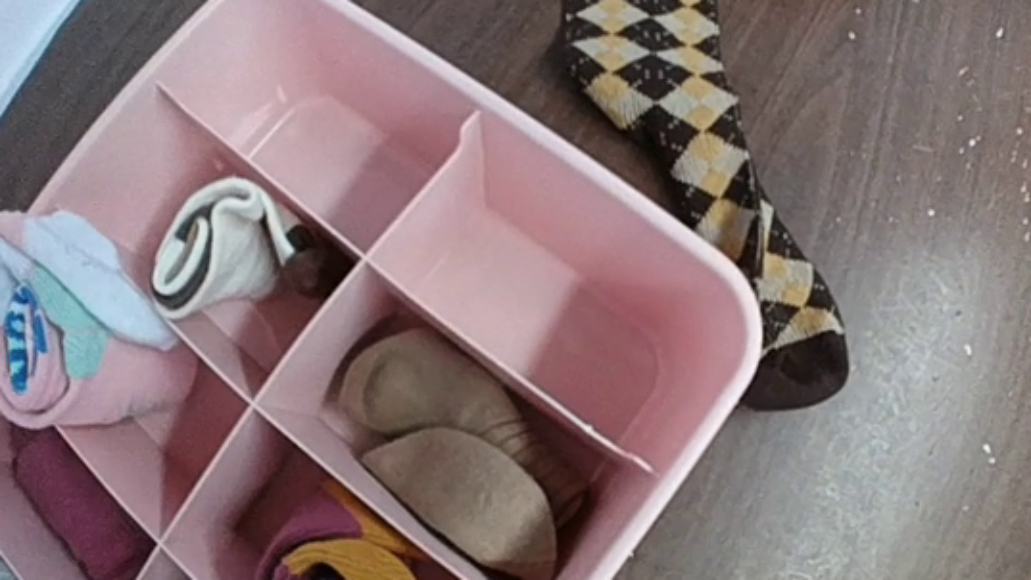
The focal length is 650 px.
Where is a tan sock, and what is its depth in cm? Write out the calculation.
Position in the image: (411, 381)
Edges: (358, 358), (573, 469)
Size in the image = √((573 − 358)² + (469 − 358)²) = 242 px
True size ≈ 8.8 cm
Depth = focal length × true size / size in the image = 650 × 8.8 / 242 = 23.6 cm
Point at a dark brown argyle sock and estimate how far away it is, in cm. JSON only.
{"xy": [642, 31], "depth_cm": 28.5}
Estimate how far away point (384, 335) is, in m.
0.235
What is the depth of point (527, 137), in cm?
19.4
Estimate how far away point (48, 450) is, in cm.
18.6
